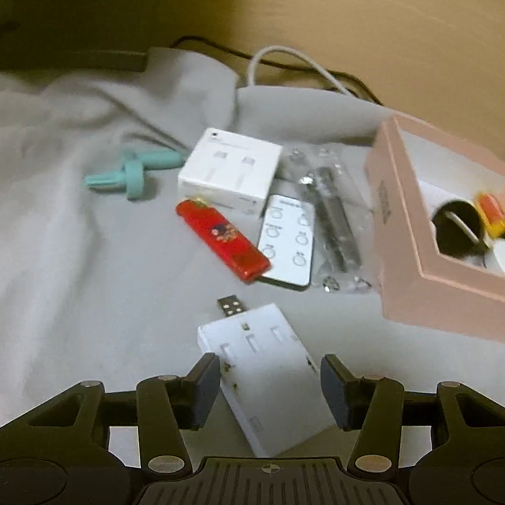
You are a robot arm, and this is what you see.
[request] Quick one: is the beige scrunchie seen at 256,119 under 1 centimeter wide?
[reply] I can't spot any beige scrunchie.
